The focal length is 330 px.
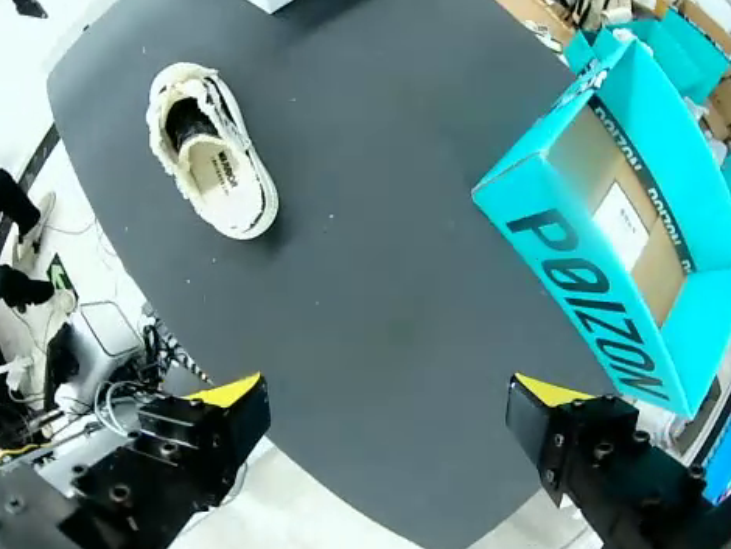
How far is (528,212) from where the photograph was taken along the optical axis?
0.284m

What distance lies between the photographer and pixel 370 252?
0.358 metres

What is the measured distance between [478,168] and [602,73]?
192mm

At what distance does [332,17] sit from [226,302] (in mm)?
402

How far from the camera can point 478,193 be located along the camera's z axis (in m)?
0.341

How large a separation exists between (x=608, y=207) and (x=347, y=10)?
47.6cm

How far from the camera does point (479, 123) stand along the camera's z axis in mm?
364

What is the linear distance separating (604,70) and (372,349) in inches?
15.50

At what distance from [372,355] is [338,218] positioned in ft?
0.511

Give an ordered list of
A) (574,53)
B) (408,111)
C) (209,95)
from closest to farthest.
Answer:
(209,95)
(408,111)
(574,53)

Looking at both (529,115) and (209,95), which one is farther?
(529,115)

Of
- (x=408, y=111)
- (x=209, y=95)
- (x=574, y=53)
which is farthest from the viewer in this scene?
(x=574, y=53)

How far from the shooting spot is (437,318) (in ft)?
1.189

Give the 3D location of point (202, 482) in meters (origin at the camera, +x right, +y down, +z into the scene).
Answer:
(-0.044, 0.055, 0.066)

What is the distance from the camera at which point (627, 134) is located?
1.112ft

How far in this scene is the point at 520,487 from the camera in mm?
371

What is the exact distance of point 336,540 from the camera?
1.086 meters

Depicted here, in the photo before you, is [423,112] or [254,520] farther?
[254,520]

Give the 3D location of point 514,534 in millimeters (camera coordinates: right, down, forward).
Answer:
(638, 1193, 1021)

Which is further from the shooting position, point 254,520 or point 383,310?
point 254,520

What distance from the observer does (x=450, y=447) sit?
365mm

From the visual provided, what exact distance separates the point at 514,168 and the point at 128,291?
1.340 meters

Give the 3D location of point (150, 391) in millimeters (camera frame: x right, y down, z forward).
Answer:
(-764, 409, 919)
